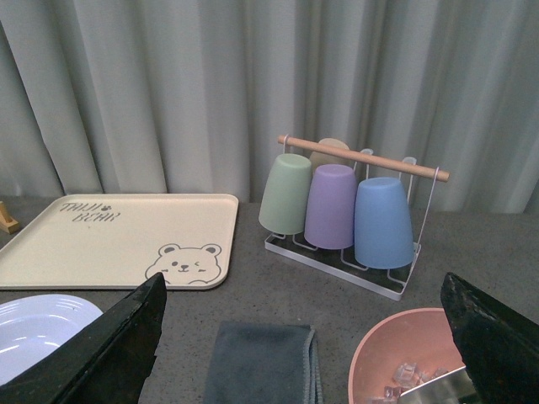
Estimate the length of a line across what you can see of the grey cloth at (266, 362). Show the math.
Physical size ≈ 12.1 cm
Edge pixels: (210, 362), (317, 362)
Size in pixels = 317 − 210 = 107 px
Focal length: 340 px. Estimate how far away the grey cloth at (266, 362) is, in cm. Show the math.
Depth = focal length × physical size ÷ size in pixels = 340 × 12.1 ÷ 107 = 38.4 cm
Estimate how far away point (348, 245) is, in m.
0.48
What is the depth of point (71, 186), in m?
0.70
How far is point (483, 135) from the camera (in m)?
0.62
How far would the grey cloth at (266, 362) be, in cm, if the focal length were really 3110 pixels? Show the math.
Depth = focal length × physical size ÷ size in pixels = 3110 × 12.1 ÷ 107 = 351.7 cm
